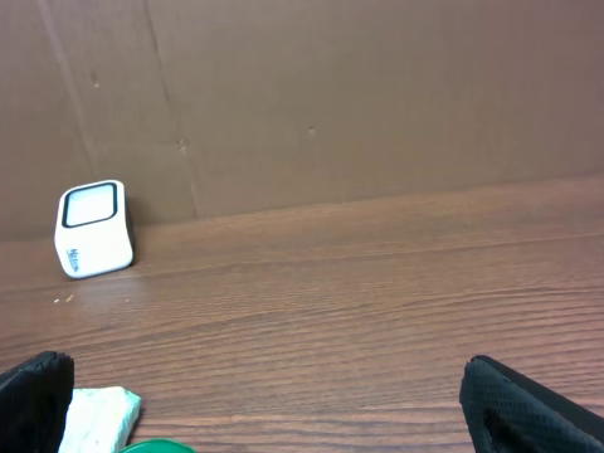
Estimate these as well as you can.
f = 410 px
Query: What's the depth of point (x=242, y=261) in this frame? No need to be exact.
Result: Close to 20 inches.
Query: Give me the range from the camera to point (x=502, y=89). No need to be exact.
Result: Close to 22 inches.
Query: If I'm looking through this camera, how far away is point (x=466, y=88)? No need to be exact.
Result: Estimated at 22 inches.
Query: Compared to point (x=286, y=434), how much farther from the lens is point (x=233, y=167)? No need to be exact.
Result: Approximately 13 inches.
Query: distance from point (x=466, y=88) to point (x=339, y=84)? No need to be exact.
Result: Around 7 inches, point to point.
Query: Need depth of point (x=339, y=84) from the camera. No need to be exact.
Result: Its depth is about 22 inches.
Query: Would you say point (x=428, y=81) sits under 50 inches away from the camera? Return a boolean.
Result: true
